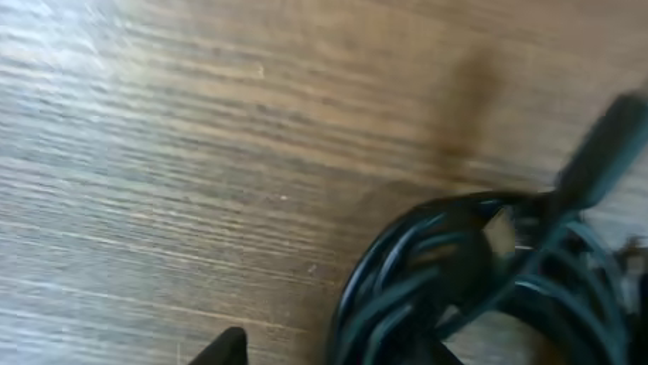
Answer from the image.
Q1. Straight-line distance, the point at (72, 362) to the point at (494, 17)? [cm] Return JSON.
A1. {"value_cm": 14}

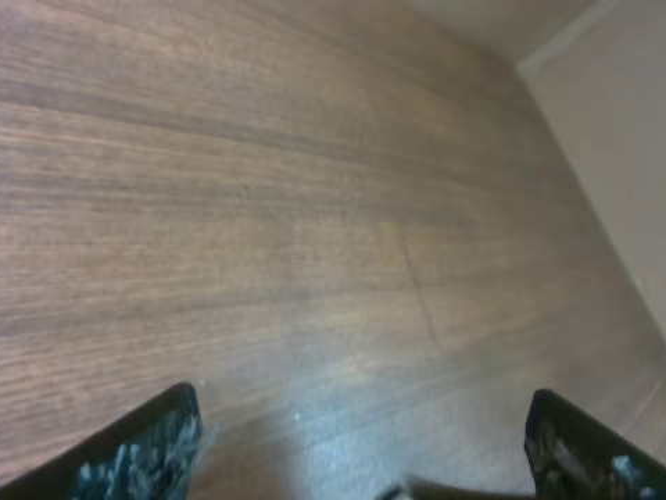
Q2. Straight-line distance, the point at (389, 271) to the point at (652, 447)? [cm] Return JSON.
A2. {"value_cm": 35}

